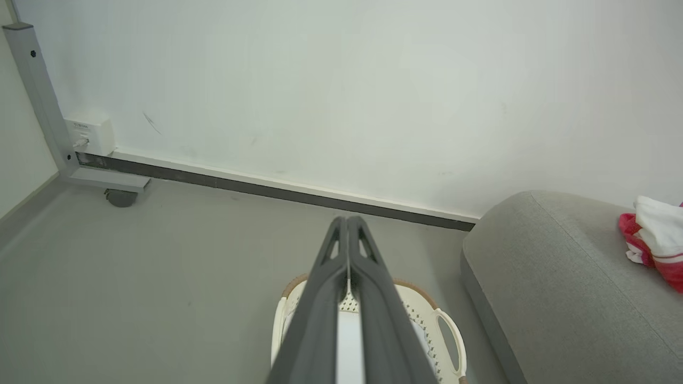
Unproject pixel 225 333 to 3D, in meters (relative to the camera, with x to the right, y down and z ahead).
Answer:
(-0.224, 0.253, 0.496)

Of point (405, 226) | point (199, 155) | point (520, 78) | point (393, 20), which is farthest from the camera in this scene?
point (405, 226)

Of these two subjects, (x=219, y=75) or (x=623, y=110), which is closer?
(x=219, y=75)

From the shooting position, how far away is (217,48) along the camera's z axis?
1.881 feet

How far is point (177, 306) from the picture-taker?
508mm

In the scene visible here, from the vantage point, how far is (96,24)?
52.6 centimetres

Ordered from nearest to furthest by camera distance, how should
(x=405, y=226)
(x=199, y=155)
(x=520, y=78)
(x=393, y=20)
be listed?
(x=393, y=20), (x=520, y=78), (x=199, y=155), (x=405, y=226)

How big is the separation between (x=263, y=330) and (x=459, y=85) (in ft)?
2.380

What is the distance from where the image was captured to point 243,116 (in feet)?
2.196

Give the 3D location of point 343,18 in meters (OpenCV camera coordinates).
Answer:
(0.005, -0.396, 0.552)

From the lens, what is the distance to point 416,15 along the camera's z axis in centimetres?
55.3

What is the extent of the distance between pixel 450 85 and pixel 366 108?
0.705ft

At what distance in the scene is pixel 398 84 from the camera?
2.100ft

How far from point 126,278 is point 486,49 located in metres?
0.943

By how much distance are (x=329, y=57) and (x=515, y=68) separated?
0.457 meters

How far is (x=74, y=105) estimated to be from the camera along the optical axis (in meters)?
0.624

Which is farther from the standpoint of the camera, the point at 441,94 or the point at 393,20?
the point at 441,94

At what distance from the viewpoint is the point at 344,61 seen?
603 millimetres

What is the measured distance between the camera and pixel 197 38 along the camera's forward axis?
558 millimetres

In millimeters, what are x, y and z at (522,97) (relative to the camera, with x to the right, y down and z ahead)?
(476, -277, 670)

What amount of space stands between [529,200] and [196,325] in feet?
2.431

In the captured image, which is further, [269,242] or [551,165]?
[551,165]

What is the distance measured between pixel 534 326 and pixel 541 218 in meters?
0.211
